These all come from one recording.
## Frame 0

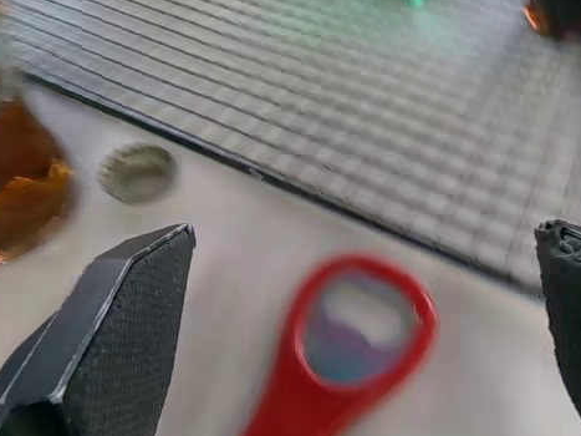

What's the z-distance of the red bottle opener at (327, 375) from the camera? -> about 145 mm
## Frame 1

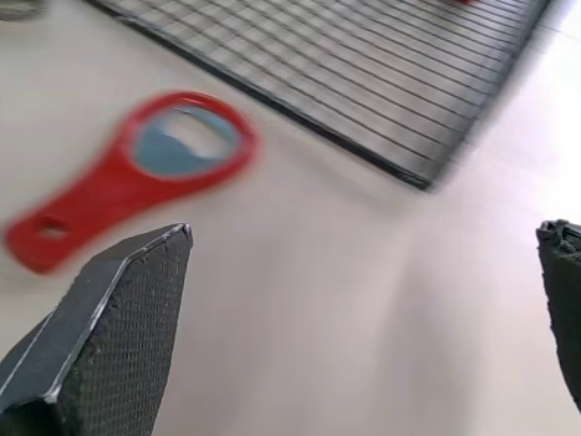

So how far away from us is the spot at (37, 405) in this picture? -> about 57 mm
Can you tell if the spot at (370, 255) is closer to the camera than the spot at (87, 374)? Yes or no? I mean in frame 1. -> no
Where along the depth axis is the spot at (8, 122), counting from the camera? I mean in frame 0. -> about 156 mm
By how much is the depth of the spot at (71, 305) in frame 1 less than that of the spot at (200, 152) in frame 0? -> 141 mm
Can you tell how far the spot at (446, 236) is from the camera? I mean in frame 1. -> about 175 mm
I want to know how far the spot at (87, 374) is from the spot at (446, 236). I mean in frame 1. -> about 140 mm
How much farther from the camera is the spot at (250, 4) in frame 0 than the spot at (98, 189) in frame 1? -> 137 mm
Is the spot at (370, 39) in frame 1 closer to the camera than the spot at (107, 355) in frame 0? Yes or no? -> no
